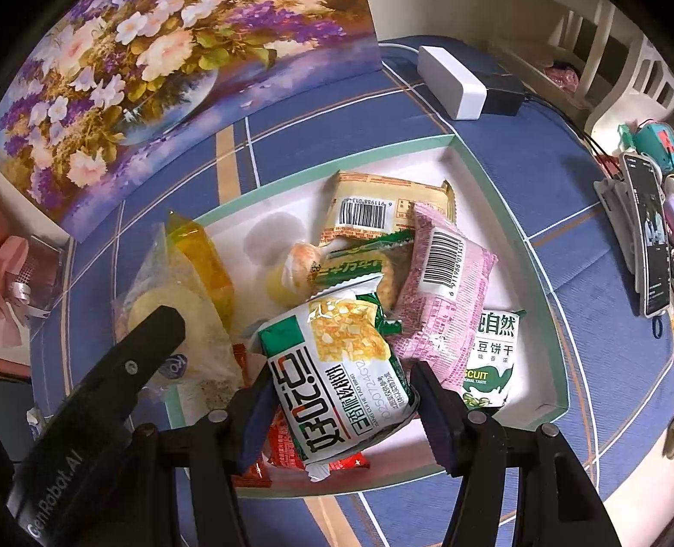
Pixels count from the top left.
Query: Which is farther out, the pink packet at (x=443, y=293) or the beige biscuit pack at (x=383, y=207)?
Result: My answer is the beige biscuit pack.
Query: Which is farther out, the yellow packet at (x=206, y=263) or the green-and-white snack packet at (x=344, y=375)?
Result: My answer is the yellow packet.
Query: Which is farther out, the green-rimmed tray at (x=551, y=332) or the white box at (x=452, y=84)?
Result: My answer is the white box.
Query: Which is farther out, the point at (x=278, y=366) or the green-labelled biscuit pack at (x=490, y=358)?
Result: My answer is the green-labelled biscuit pack at (x=490, y=358).
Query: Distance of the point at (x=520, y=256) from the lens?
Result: 15.4 cm or so.
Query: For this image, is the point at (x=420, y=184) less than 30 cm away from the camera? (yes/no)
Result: yes
